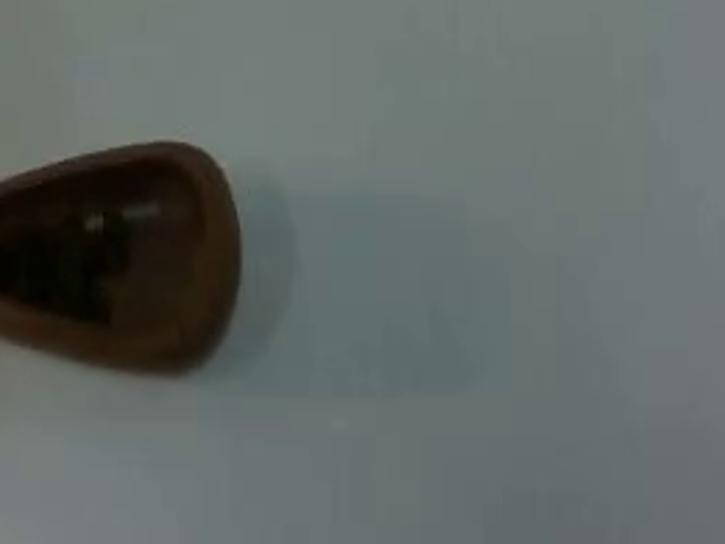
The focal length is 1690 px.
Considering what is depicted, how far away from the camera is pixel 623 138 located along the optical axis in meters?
0.545

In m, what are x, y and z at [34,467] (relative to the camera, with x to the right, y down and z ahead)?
(-0.095, 0.057, 0.486)

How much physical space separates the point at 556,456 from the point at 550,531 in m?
0.023

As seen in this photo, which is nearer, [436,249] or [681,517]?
[681,517]

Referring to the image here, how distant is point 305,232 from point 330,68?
0.215 ft

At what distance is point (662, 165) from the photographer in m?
0.539

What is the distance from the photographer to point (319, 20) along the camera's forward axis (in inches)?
22.53

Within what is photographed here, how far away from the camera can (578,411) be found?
49.5cm

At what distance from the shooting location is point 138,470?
486mm

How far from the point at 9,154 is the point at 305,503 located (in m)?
0.156

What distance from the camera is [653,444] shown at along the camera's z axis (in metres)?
0.490

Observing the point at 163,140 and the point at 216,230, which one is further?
the point at 163,140

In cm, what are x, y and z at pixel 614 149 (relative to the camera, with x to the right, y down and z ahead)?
(7.9, -3.9, 54.3)

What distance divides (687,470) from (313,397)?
0.107m

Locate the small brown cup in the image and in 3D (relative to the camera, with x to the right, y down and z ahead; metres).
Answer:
(90,255), at (-0.082, -0.005, 0.510)

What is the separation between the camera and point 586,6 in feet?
1.883

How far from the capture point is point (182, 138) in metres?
0.546

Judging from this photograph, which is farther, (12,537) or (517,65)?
(517,65)
